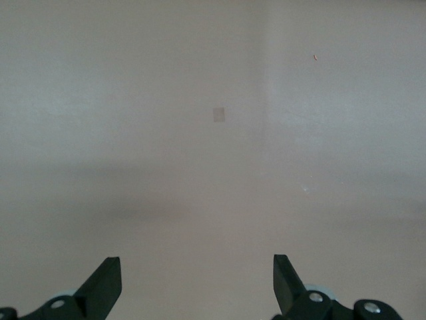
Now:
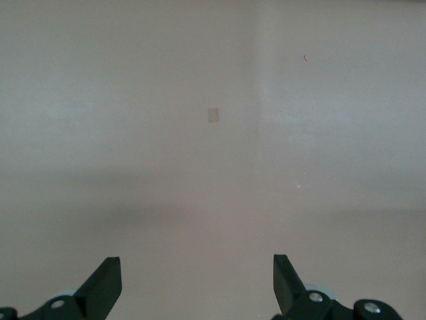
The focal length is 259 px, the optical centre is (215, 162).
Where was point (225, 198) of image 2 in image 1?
[229, 200]
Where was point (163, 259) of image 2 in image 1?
[165, 260]
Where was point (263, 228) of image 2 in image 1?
[267, 231]
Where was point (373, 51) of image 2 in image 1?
[386, 51]
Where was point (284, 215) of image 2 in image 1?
[289, 218]
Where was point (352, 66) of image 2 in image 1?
[363, 66]
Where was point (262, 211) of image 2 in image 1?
[267, 214]
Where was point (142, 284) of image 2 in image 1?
[143, 285]
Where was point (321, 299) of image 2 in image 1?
on the gripper
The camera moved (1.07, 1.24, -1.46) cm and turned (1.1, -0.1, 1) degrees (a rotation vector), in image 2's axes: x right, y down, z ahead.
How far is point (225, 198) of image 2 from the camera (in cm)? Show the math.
In image 1: (229, 200)
Lens distortion: small
With the camera's turn undone = (229, 200) rotated by (-1.1, 0.1, -1) degrees = (230, 205)
Parallax in y = 205 - 198 = 7 px, too small to triangulate
Depth by eye: about 57.7 cm
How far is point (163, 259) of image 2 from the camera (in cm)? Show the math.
In image 1: (165, 260)
Lens distortion: small
With the camera's turn undone = (165, 260) rotated by (-1.1, 0.1, -1) degrees = (167, 267)
Parallax in y = 267 - 259 = 8 px, too small to triangulate
Depth by eye: about 59.0 cm
